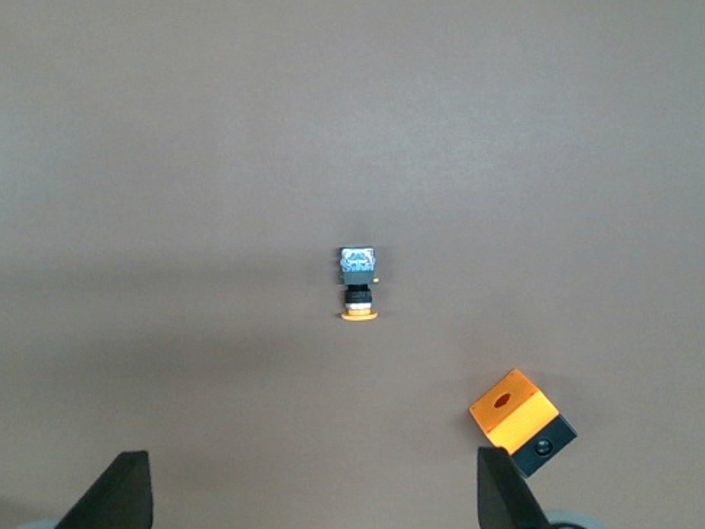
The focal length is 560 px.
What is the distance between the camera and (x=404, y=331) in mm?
617

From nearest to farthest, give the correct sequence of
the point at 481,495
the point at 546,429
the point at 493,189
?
the point at 481,495 → the point at 546,429 → the point at 493,189

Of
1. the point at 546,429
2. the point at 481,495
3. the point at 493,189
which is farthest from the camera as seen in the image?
the point at 493,189

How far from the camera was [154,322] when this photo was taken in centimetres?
60.5

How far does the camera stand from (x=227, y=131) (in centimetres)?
58.0

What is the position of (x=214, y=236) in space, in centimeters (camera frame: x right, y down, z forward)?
(-14.8, -3.0, 59.5)

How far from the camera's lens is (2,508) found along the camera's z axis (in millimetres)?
624

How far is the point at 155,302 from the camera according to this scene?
60.2 cm

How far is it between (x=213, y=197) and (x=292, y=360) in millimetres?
196

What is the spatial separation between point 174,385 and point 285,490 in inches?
6.85

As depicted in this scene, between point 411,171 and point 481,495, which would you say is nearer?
point 481,495

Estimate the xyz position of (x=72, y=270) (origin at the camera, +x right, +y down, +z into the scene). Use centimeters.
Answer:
(-30.1, 0.7, 59.4)

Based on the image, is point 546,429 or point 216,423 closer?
point 546,429

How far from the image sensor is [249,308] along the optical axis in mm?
606

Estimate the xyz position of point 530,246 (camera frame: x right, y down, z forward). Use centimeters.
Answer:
(19.5, -2.0, 60.8)

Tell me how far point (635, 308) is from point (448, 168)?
264 millimetres

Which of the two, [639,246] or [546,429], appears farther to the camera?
[639,246]

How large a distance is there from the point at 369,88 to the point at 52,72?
0.329 meters

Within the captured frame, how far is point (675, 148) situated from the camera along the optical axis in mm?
599

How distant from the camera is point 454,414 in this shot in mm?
632

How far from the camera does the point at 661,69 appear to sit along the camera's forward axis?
587 mm

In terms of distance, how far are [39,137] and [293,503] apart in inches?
19.21

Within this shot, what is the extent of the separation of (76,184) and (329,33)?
30.9 cm
